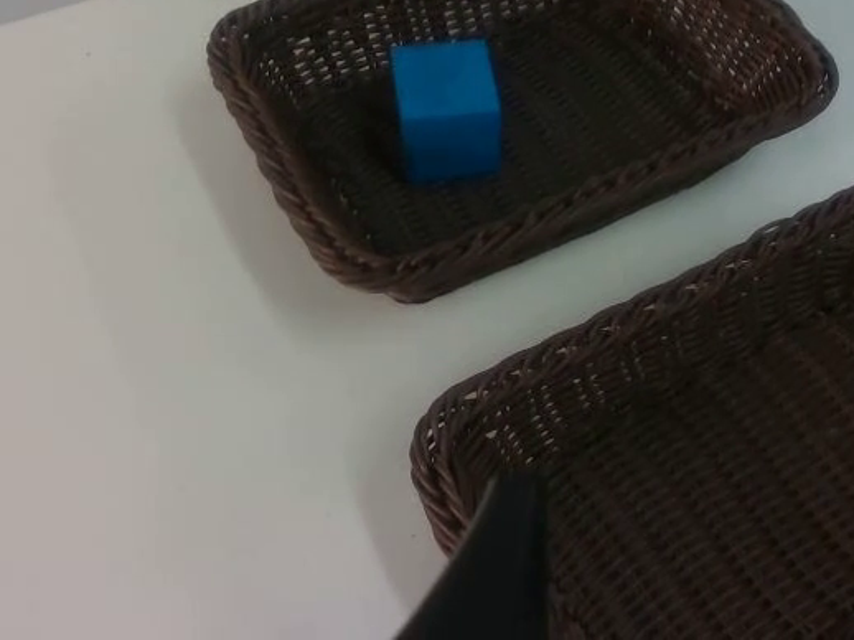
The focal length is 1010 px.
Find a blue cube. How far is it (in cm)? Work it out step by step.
Location: (445, 80)
Endpoints: (440, 44), (458, 176)
Span in pixels = sqrt((458 - 440)**2 + (176 - 44)**2) = 133 px
True span ~ 6.8 cm
Depth = focal length * true span / span in pixels = 1010 * 6.8 / 133 = 51.6 cm
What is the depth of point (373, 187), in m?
0.533
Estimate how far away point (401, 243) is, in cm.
51.4
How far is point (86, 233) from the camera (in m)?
0.522
